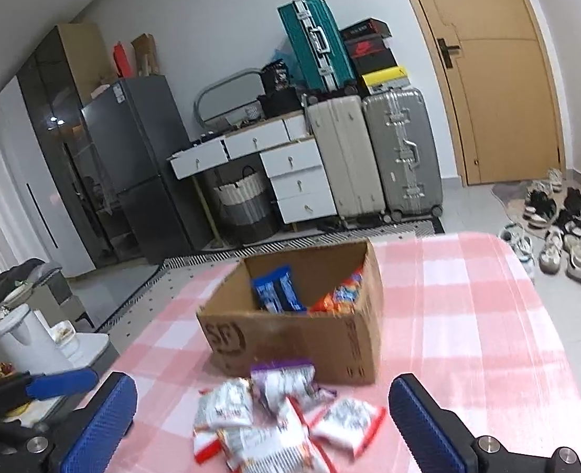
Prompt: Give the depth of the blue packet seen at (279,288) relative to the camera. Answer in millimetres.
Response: 576 millimetres.

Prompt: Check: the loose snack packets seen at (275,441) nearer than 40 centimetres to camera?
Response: Yep.

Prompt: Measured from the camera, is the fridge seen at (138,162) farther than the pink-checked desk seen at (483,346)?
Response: Yep.

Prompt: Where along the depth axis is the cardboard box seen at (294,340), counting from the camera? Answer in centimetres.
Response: 40.2 centimetres.

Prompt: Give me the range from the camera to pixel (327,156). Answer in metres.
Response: 2.366 metres.

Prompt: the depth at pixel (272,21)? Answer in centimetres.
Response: 252.5 centimetres.

